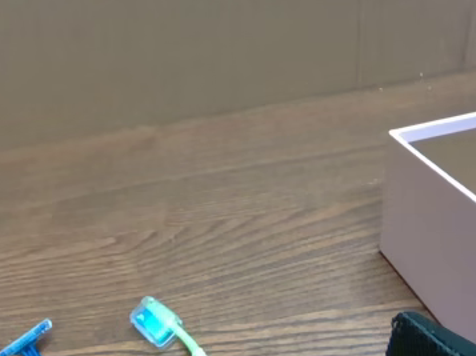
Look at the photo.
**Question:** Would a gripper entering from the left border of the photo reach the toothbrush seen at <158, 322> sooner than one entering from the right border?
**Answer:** yes

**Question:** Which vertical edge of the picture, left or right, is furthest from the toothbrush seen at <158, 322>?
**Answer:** right

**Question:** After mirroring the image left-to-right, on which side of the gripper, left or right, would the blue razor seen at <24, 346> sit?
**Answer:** right

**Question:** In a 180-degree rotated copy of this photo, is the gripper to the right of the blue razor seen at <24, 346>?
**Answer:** no

